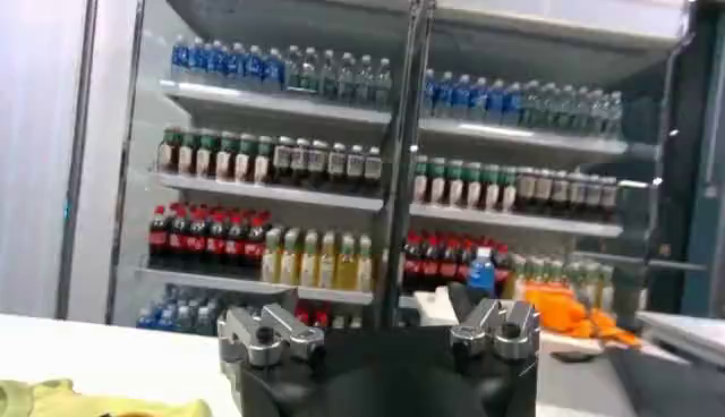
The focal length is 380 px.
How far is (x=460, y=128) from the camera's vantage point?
4.774ft

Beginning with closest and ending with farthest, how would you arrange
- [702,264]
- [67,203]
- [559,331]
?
[559,331] < [67,203] < [702,264]

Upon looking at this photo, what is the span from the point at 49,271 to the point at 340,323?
1619 mm

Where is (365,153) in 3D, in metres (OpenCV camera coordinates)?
(-0.006, -0.244, 1.477)

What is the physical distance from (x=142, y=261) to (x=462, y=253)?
1235 millimetres

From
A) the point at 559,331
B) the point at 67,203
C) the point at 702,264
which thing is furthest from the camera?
the point at 702,264

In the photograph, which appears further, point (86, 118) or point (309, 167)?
point (86, 118)

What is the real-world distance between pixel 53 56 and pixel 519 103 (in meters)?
2.329

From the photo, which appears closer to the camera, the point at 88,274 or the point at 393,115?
the point at 393,115

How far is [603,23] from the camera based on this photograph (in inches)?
54.07

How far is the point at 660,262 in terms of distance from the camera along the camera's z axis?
2.456 metres

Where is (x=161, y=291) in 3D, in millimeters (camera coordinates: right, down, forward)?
(-884, 327, 1603)

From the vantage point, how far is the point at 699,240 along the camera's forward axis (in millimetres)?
2458

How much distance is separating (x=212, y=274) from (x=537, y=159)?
145.5 cm

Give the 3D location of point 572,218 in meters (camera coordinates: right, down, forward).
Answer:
(0.849, 0.010, 1.538)

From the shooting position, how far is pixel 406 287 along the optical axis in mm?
1444

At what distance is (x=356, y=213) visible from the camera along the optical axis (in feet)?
5.708

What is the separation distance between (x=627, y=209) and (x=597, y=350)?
2.898 ft

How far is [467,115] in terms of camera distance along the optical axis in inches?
60.51

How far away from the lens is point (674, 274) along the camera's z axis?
251.0 centimetres

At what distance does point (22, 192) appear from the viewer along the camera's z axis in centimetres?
193.9

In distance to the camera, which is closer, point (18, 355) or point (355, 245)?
point (18, 355)

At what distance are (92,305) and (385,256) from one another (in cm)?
166.8
